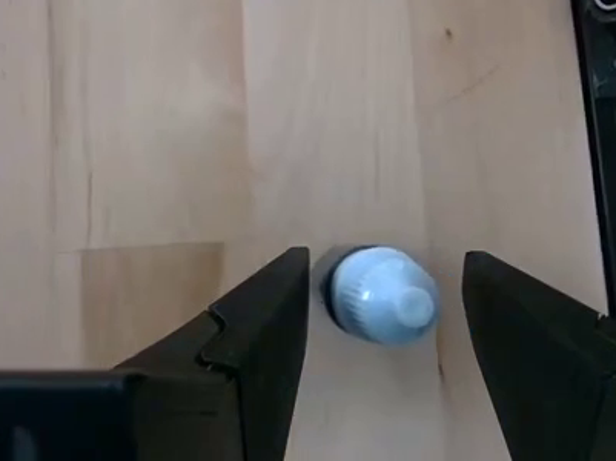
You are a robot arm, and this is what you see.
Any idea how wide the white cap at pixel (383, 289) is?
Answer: Measured across, the white cap at pixel (383, 289) comes to 2.4 centimeters.
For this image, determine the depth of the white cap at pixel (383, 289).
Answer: From the viewpoint of this photo, the white cap at pixel (383, 289) is 10.4 centimeters away.
